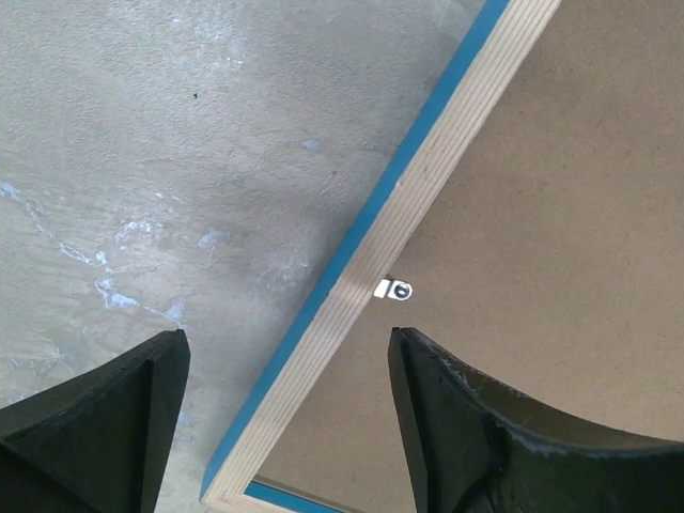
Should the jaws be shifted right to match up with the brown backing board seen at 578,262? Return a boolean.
True
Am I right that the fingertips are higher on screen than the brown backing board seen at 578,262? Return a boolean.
False
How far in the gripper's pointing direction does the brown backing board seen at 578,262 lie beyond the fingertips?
0.046 m
